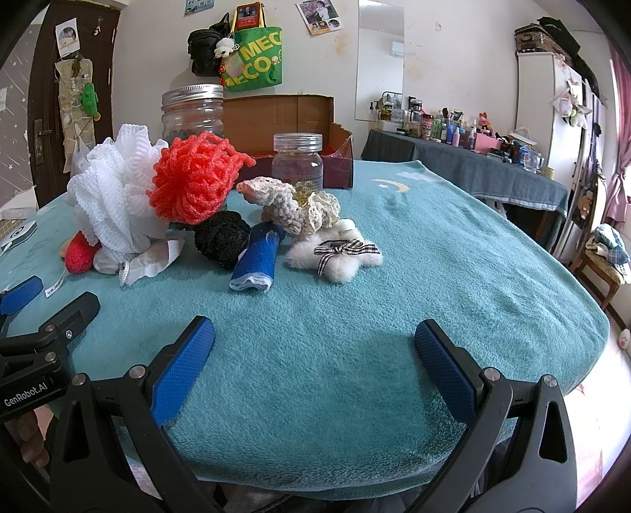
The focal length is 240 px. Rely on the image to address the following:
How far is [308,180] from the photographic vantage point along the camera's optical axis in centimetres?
19.1

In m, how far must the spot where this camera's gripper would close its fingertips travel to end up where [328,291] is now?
0.018

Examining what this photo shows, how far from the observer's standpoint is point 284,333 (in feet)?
0.360

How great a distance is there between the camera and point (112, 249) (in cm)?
12.8

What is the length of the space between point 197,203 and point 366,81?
1.506 metres

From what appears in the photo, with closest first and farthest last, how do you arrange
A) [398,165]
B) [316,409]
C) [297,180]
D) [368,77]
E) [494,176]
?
[316,409] < [297,180] < [398,165] < [494,176] < [368,77]

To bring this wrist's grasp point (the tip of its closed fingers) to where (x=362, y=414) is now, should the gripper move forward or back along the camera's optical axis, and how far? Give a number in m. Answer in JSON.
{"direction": "back", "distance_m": 0.054}

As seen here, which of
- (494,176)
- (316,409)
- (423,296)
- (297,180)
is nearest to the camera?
(316,409)

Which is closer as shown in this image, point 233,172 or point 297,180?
point 233,172

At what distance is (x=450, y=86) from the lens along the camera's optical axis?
3.779ft

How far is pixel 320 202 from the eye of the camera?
16.7cm

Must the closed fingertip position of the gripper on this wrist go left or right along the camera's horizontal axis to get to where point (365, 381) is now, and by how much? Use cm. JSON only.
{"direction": "right", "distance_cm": 2.0}

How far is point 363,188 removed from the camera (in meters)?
0.315

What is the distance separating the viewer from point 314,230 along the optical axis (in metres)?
0.162

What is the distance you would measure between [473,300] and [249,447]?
0.144 meters

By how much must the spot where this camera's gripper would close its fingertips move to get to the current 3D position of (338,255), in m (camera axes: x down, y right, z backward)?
(-0.034, 0.014, -0.016)

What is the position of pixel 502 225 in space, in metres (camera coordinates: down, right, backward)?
(-0.032, 0.233, -0.234)

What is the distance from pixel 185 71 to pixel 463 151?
1663mm

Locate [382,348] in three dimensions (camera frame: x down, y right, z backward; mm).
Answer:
(44, 32, -103)

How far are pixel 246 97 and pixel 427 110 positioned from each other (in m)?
1.334

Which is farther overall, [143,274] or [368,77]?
[368,77]

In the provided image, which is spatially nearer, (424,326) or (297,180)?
(424,326)

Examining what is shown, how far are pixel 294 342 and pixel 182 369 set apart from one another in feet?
0.168

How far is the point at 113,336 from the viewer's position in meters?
0.094

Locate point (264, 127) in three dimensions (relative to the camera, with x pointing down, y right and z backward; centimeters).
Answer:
(-27.5, -10.8, -48.3)

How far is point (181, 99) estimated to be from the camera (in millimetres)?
144

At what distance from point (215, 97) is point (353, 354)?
0.209 metres
